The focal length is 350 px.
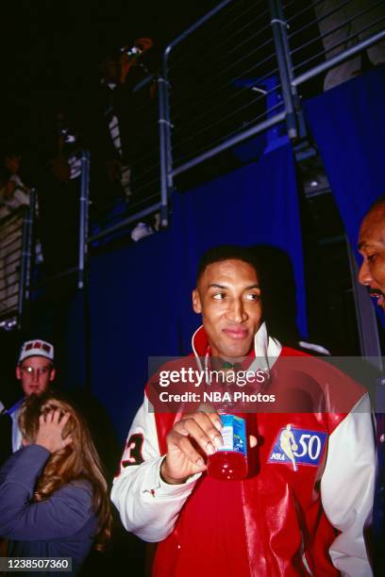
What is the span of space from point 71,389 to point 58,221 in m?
2.04

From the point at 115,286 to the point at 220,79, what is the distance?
2063 millimetres

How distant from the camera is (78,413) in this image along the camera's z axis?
2.42 metres

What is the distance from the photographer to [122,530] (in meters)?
2.90

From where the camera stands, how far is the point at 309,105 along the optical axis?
2164 millimetres

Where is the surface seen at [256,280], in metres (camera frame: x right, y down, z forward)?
(0.32, -0.04, 1.76)

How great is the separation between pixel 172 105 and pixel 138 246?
4.70 feet

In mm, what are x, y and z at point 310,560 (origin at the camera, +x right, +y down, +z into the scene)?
(434, 997, 1298)

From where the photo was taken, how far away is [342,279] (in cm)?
393

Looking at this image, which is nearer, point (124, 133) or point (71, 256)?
point (124, 133)

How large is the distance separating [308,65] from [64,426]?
377 cm

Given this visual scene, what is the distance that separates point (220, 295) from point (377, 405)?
2.85 feet

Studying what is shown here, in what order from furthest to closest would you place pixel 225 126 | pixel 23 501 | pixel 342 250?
1. pixel 342 250
2. pixel 225 126
3. pixel 23 501

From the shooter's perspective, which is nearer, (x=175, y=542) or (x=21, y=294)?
(x=175, y=542)

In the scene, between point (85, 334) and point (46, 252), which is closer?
point (85, 334)

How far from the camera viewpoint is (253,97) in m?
3.40

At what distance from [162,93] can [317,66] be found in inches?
59.0

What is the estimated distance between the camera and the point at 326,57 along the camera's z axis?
2.72 meters

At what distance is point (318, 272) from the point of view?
290 centimetres

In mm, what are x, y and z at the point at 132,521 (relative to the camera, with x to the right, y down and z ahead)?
(-236, 921, 1397)

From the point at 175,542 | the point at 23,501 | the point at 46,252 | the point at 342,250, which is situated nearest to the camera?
the point at 175,542

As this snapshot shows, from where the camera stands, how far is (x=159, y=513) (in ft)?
4.33

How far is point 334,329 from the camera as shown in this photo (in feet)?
12.0
